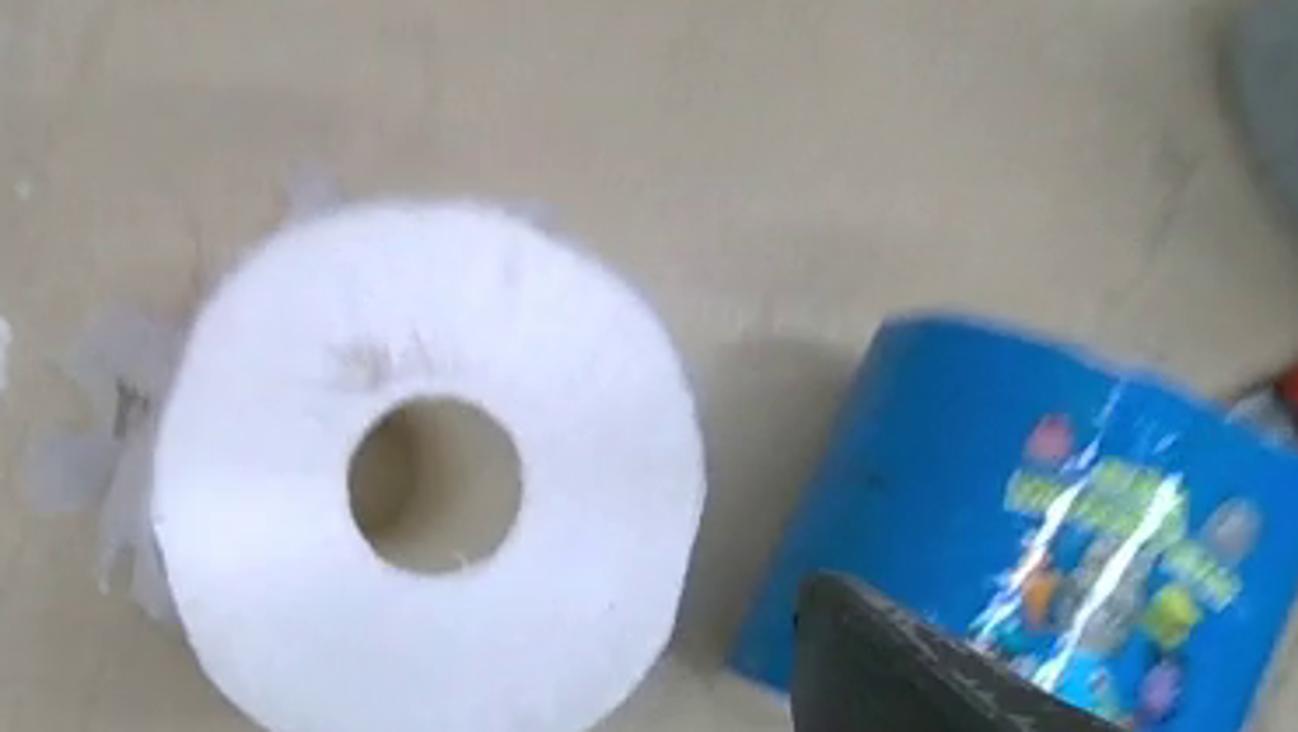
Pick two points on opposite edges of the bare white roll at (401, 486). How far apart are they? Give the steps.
Actual span ~ 10.9 cm
Edge pixels: (152, 486), (701, 486)
Span in the image = 701 - 152 = 549 px
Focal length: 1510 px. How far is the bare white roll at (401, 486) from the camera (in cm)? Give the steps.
Distance = focal length * actual span / span in the image = 1510 * 10.9 / 549 = 30.0 cm
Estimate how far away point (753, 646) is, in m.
0.365
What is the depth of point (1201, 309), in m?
0.446
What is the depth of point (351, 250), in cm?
29.2
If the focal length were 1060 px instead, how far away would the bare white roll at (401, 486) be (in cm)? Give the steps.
Distance = focal length * actual span / span in the image = 1060 * 10.9 / 549 = 21.0 cm
